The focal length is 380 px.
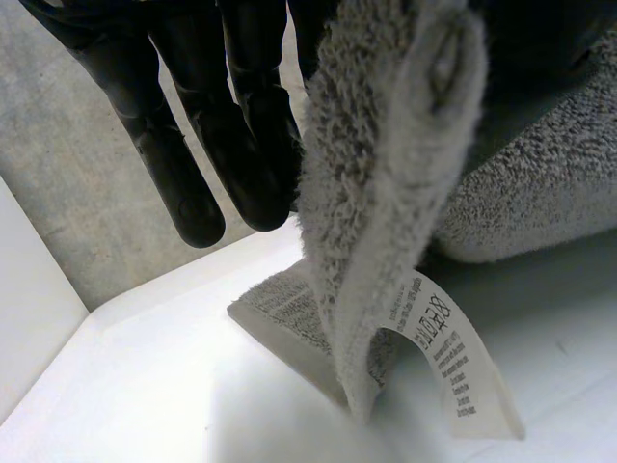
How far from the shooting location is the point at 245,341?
31.5 centimetres

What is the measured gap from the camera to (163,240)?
63.1cm

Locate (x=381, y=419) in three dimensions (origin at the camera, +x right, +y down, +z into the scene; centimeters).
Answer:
(3.6, 9.2, 18.8)

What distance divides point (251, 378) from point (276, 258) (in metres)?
0.236

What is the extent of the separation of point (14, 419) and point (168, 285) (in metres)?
0.243

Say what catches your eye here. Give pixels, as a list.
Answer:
- white printed care label (454, 362)

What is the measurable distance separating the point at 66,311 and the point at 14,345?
126mm

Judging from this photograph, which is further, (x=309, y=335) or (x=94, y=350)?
(x=94, y=350)

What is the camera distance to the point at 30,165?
0.565m

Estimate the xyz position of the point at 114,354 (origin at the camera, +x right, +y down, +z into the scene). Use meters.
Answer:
(-0.211, 0.130, 0.407)

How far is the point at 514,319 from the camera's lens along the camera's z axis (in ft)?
0.701

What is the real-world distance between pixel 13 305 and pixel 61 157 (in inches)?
9.19

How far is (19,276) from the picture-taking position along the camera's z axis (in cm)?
49.5

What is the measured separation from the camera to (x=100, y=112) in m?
0.571

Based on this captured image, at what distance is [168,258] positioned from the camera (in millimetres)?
639

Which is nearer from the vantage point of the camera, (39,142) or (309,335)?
(309,335)

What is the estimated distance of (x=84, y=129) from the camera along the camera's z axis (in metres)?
0.570

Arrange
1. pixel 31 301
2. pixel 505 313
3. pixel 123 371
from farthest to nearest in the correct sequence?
pixel 31 301 > pixel 123 371 > pixel 505 313
